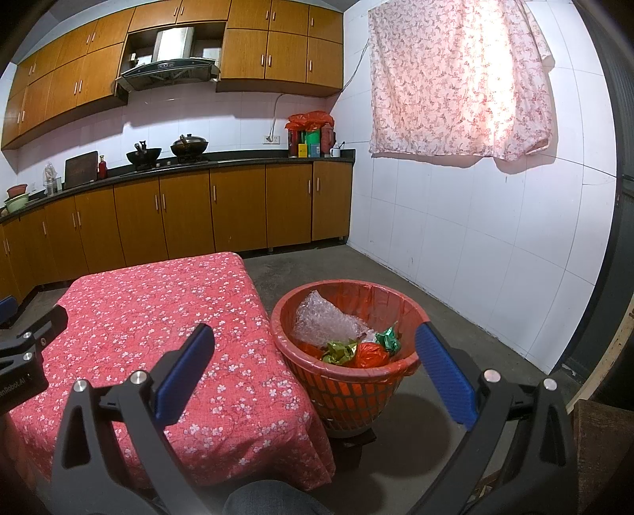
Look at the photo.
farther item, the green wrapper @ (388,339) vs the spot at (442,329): The spot at (442,329)
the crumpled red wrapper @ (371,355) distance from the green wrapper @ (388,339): 0.050 m
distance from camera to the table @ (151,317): 0.364 m
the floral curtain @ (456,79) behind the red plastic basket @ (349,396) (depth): 0.538 m
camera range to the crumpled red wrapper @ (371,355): 0.380 m
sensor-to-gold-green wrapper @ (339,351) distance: 0.417 m
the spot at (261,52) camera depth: 1.431 m
